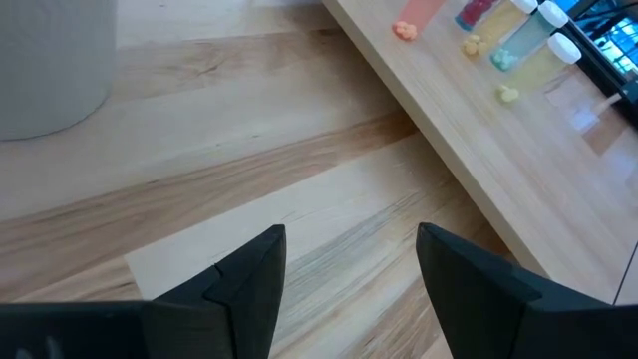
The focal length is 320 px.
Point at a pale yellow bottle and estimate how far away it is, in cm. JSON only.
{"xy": [556, 55], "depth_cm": 24.6}
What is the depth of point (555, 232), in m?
0.232
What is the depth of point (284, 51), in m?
0.270
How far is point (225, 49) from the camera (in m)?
0.244
